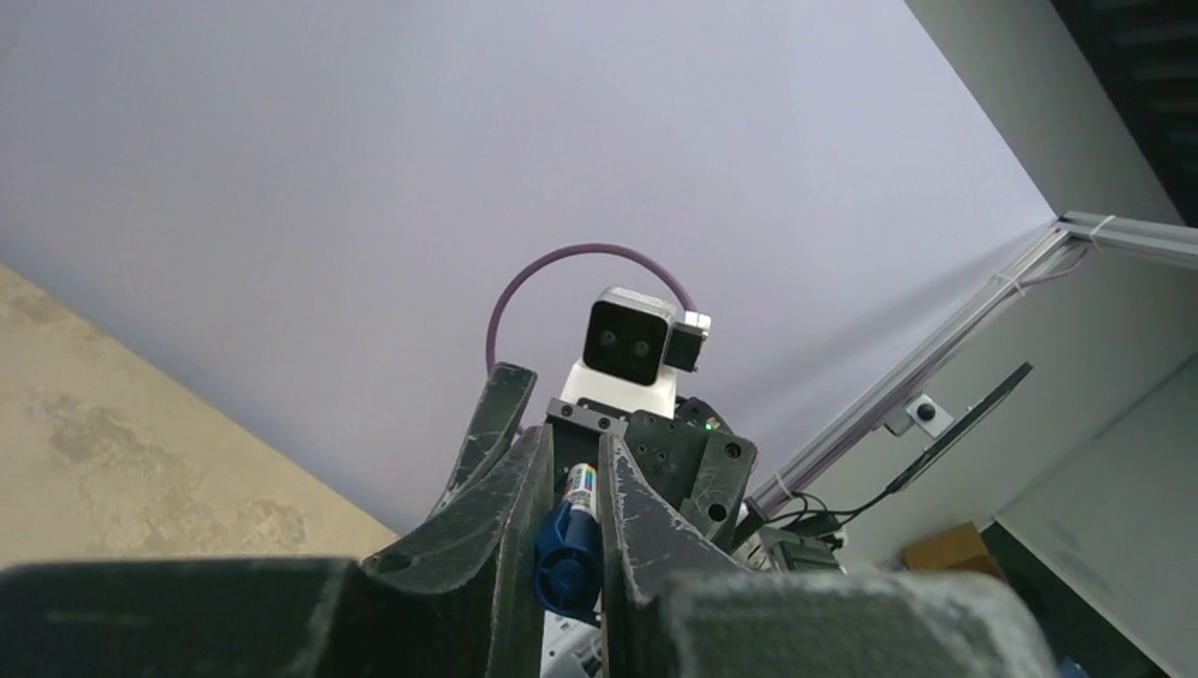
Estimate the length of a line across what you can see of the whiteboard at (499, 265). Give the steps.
Actual size ≈ 122.8 cm
Edges: (13, 265), (999, 265)
Size in the image = 999 - 13 = 986 px
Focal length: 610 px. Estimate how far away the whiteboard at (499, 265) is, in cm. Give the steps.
Distance from the camera = focal length * actual size / size in the image = 610 * 122.8 / 986 = 76.0 cm
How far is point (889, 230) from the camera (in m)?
0.772
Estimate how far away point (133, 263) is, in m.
0.724
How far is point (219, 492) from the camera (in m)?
0.678
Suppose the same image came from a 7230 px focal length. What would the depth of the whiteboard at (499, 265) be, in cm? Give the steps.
Distance from the camera = focal length * actual size / size in the image = 7230 * 122.8 / 986 = 900.5 cm
